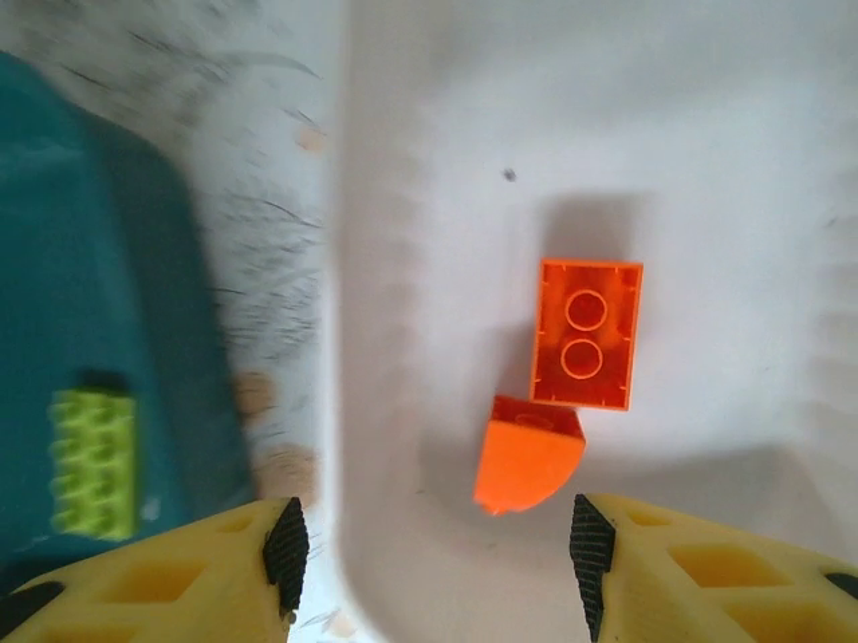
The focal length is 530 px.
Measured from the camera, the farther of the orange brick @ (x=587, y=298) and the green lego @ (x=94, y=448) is the green lego.
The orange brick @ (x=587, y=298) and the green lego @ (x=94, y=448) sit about two hundred eight millimetres from each other.
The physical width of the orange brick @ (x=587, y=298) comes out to thirty millimetres.
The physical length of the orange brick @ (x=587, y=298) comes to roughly forty-seven millimetres.
